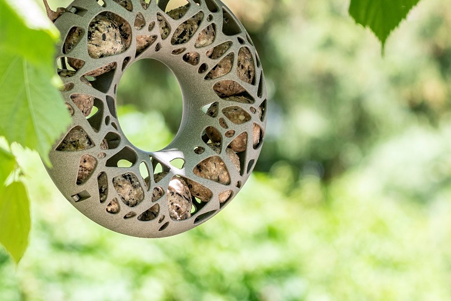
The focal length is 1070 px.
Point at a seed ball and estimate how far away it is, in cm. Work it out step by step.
Location: (179, 199)
Edge pixels: (175, 176), (181, 220)
Size in pixels = sqrt((181 - 175)^2 + (220 - 176)^2) = 44 px
Physical size: about 5.5 cm
Depth = focal length * physical size / size in pixels = 1070 * 5.5 / 44 = 133.8 cm
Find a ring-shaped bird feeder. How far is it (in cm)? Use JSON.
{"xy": [197, 67], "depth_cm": 134.9}
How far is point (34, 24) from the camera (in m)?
0.866
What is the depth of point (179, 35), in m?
1.327
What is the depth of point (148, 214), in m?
1.290
